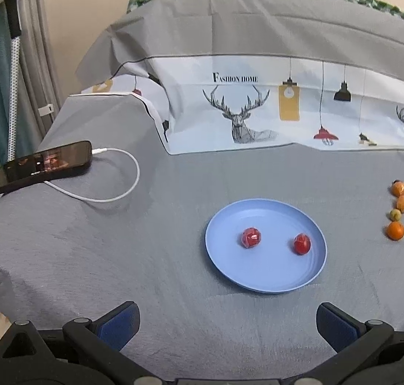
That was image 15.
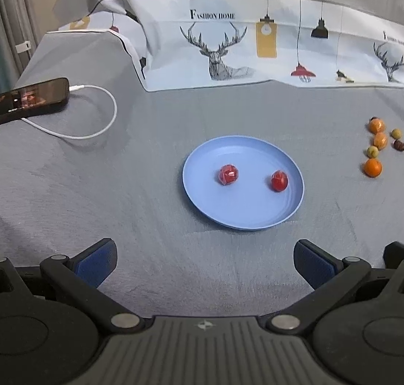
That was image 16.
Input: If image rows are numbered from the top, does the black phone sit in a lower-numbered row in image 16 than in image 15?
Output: yes
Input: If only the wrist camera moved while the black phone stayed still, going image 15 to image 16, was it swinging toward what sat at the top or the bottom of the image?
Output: the bottom
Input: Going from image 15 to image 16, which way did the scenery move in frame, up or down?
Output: up
